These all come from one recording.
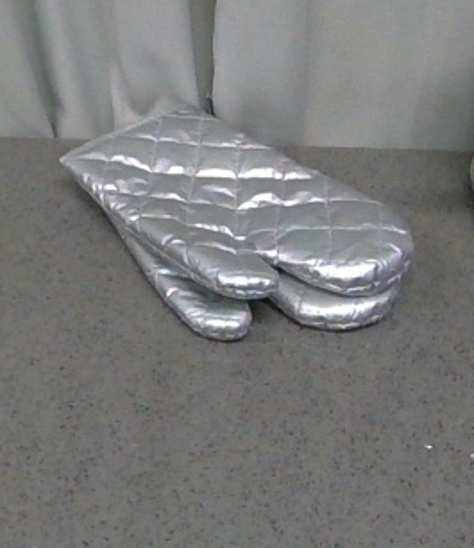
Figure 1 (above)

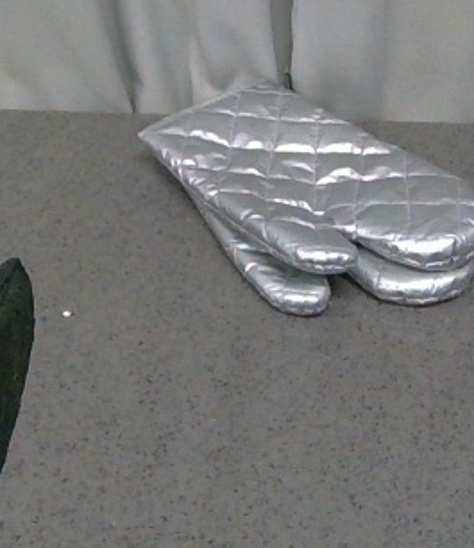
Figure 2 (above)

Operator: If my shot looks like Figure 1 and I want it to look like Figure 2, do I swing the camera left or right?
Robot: Left
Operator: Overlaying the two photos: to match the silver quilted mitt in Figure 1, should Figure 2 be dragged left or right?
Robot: Left
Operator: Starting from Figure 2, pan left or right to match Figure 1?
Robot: Right
